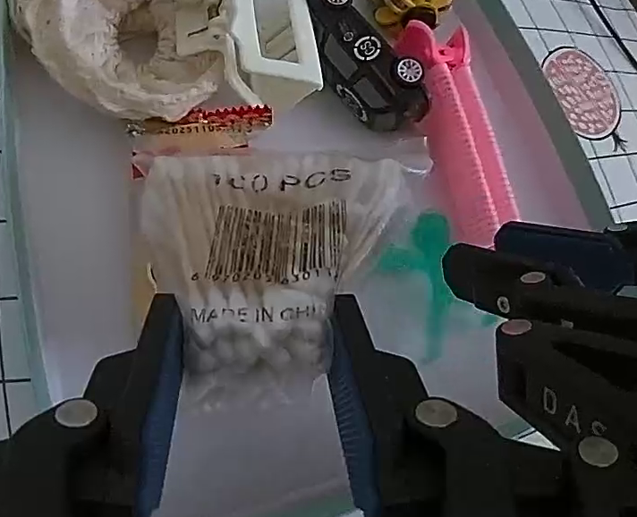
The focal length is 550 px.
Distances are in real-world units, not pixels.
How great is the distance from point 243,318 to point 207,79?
0.353ft

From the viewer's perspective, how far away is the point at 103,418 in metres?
0.08

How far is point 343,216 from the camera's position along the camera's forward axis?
0.14 meters

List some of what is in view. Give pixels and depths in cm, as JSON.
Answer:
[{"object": "green plastic clip", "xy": [419, 264], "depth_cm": 21.8}, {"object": "shallow teal-rimmed tray", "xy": [12, 130], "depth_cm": 17.2}]

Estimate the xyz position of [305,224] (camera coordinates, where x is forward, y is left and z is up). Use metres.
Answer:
(0.132, 0.003, 0.008)

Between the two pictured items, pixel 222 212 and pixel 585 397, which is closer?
pixel 585 397

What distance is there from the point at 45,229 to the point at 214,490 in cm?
10.8

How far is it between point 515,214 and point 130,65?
0.16 metres

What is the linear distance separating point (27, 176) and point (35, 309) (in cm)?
5.2

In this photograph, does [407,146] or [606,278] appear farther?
[407,146]

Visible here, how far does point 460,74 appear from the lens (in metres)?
0.23

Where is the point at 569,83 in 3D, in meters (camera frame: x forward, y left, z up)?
(0.290, -0.151, 0.097)

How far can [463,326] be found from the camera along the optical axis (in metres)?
0.22

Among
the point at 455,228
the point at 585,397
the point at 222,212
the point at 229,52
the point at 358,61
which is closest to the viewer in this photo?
the point at 585,397

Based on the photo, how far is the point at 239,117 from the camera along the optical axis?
0.20 m

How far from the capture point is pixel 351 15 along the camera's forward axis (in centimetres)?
20.9

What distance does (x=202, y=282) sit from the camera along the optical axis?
0.12m

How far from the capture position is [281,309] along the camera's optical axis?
121 millimetres
